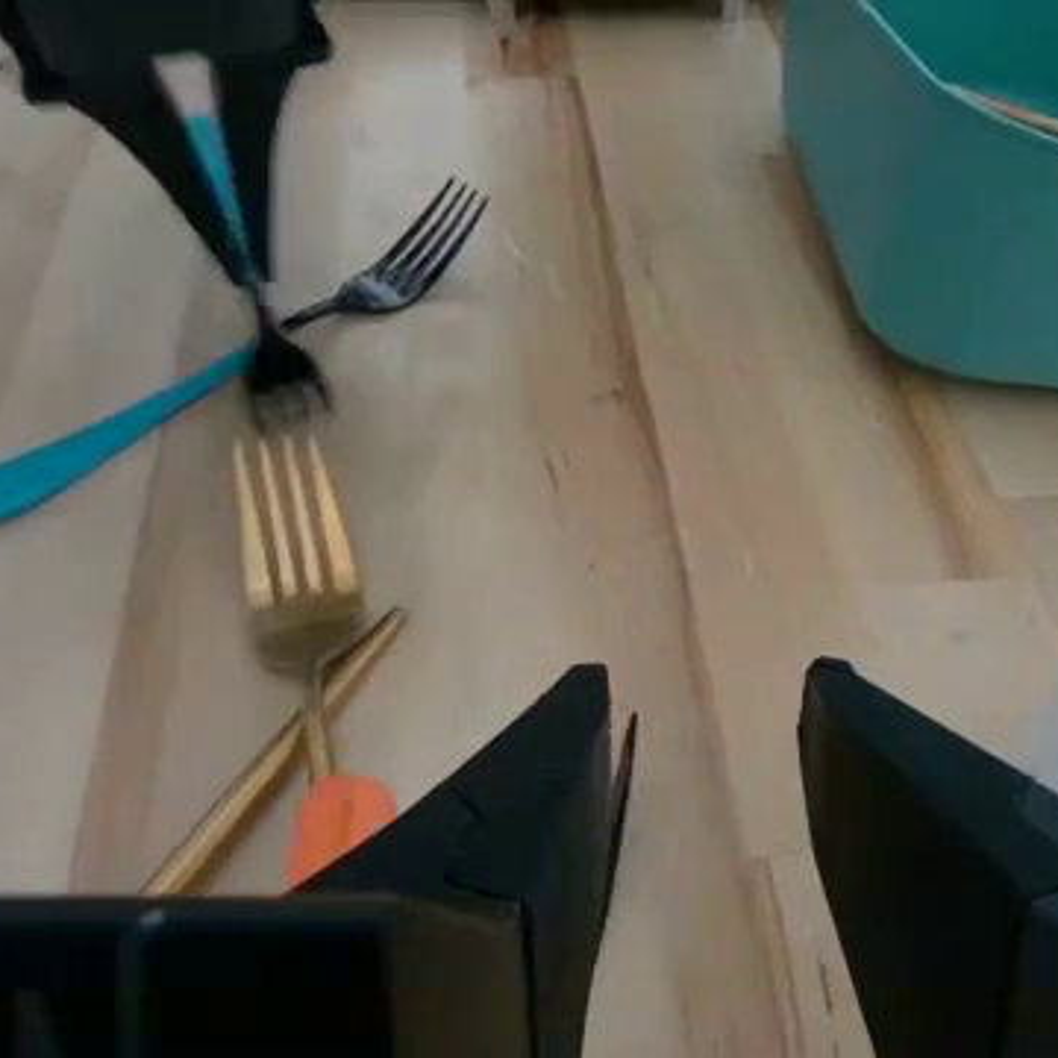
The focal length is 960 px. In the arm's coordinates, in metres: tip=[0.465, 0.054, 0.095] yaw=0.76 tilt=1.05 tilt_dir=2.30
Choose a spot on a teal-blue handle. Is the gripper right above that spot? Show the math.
Teal-blue handle: at (7, 486)
Spot straight below the gripper: (645, 960)
Gap right in the picture: about -0.165 m
Gap up in the picture: about 0.110 m
Picture right, in the arm's axes = (cos(yaw), sin(yaw)) = (cos(0.76), sin(0.76)) = (0.725, 0.689)
Picture up, in the arm's axes = (-sin(yaw), cos(yaw)) = (-0.689, 0.725)
Move = gap right * picture right + gap up * picture up = -0.165 * (0.725, 0.689) + 0.110 * (-0.689, 0.725) = (-0.195, -0.034) m
Goal = tip + move = (0.465, 0.054) + (-0.195, -0.034) = (0.270, 0.020) m
Length of the move = sqrt((-0.195)^2 + (-0.034)^2) = 0.198 m
Lined up (within 0.02 m)? 0.198 >= 0.02, so no
